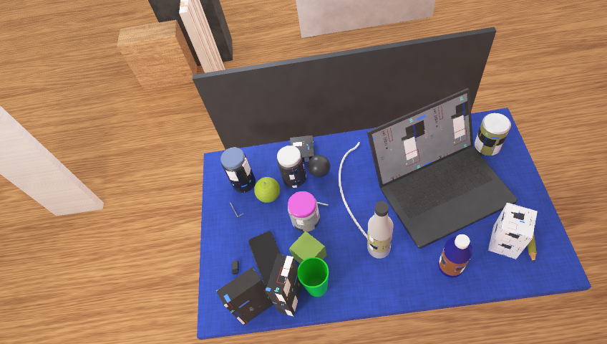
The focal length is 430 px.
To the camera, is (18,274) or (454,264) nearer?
(454,264)

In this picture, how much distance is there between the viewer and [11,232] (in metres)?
2.162

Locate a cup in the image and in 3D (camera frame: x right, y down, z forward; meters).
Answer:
(313,276), at (0.027, 0.268, 1.111)

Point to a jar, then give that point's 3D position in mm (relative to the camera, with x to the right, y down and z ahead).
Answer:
(303,211), at (1, 103, 1118)

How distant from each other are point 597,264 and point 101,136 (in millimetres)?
2491

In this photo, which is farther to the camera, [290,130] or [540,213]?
[290,130]

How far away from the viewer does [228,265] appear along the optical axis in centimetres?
117.0

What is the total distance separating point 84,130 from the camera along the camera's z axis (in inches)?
97.47

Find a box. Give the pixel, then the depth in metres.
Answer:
(284, 284), 0.936 metres

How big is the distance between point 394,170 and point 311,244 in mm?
319

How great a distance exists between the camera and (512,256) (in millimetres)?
1084

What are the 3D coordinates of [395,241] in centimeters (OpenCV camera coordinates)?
(24.5, 18.6, 114.9)

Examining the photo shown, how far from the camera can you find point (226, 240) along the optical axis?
1.211 metres

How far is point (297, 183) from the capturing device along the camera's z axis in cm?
125.2

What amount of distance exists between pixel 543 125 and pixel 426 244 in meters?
1.382

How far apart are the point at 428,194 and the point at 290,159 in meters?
0.393

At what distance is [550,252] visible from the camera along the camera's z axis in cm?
108.5

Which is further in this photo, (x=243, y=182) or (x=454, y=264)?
(x=243, y=182)

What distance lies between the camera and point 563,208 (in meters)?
1.883

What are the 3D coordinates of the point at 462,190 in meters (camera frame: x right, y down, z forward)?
(0.439, 0.052, 1.191)
